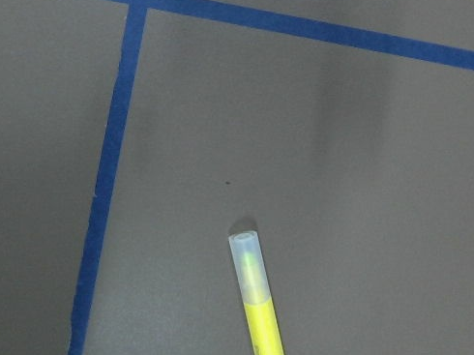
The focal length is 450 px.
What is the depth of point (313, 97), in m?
0.244
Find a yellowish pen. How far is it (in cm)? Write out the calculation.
Pixel: (244, 242)
Edges: (244, 306), (271, 300)
Size in pixels = √((271 − 244)² + (306 − 300)²) = 28 px
Actual size ≈ 1.5 cm
Distance from the camera = focal length × actual size ÷ size in pixels = 450 × 1.5 ÷ 28 = 24.1 cm
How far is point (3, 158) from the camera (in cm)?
24.2
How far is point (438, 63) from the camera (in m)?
0.244
